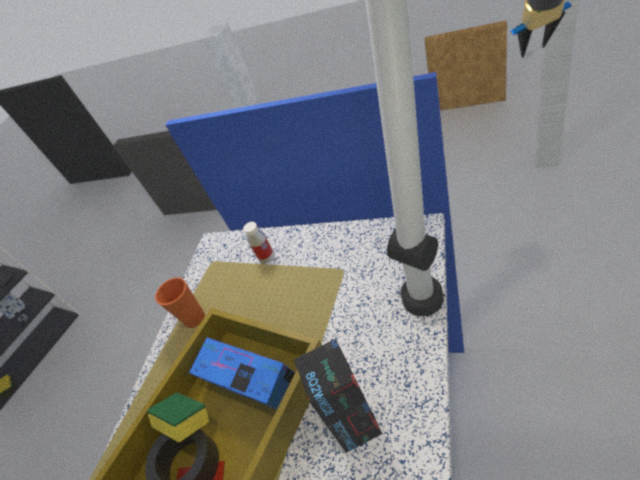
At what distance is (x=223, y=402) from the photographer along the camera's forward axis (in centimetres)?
84.1

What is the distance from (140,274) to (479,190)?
1.938 meters

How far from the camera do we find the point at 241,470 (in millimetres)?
744

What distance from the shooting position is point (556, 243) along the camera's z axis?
1.914m

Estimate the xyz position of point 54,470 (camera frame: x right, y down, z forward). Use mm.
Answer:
(-1116, 969, 1853)

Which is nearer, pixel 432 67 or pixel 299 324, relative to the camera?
pixel 299 324

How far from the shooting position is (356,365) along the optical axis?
0.820 m

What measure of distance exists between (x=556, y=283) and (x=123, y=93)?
451.5 cm

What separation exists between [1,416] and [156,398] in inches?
74.96

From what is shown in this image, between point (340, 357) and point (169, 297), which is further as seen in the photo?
point (169, 297)

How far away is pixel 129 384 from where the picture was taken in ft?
6.717

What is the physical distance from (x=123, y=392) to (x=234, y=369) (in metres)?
1.511

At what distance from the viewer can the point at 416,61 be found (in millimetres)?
3349

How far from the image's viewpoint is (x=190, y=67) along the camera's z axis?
461.8 cm

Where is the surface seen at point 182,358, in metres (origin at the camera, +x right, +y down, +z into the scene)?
(-0.265, 0.228, 0.849)

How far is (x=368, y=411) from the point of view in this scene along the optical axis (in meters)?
0.655

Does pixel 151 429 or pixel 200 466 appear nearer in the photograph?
pixel 200 466
